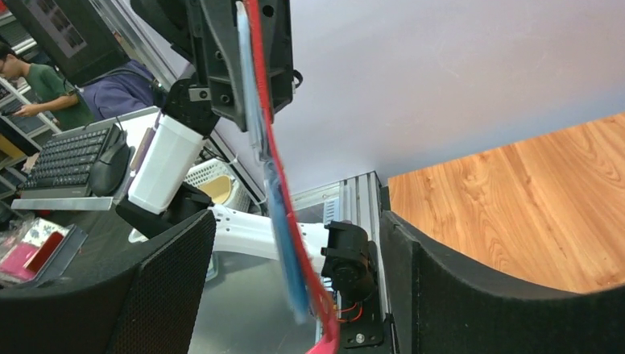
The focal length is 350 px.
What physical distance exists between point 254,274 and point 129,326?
2.343ft

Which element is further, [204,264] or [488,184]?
[488,184]

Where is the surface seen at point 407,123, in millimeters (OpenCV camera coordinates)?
(202, -114, 741)

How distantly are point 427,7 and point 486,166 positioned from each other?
327mm

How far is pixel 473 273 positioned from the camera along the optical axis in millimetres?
81

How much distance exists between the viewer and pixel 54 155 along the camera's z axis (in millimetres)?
725

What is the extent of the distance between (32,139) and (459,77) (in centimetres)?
438.2

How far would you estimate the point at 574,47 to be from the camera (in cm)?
61.1

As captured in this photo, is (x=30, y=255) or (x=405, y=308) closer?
(x=405, y=308)

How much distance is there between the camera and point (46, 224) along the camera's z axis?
3.106m

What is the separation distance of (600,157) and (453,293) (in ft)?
2.304

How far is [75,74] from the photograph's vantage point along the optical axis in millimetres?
680

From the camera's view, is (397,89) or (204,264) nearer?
(204,264)

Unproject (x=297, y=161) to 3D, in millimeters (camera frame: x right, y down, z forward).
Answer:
(-36, -37, 832)

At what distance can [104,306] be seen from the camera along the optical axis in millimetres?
70

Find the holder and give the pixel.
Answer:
(283, 200)

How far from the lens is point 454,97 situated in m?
0.692

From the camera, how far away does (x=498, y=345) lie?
58 millimetres
